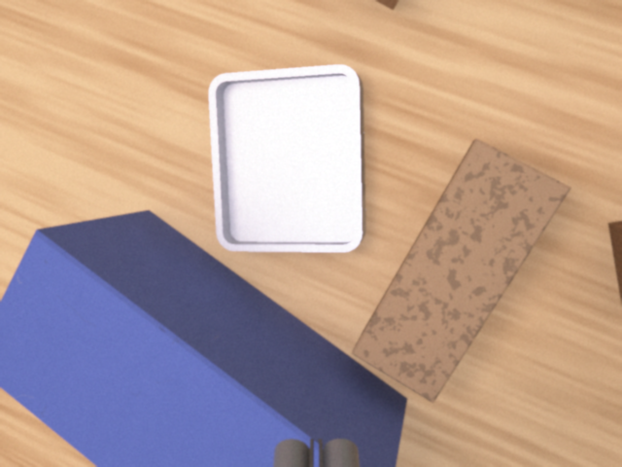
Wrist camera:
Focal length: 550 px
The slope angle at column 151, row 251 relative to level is 90°.
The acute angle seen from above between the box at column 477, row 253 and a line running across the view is 62°.
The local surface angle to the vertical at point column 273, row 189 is 90°.
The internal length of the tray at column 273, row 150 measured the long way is 6.2 cm.
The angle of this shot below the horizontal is 74°.
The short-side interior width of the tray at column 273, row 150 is 5.2 cm.
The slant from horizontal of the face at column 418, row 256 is 1°.
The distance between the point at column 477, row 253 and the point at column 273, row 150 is 8.7 cm.
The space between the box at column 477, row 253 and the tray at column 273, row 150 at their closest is 1.7 cm.
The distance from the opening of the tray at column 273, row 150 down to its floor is 0.8 cm.
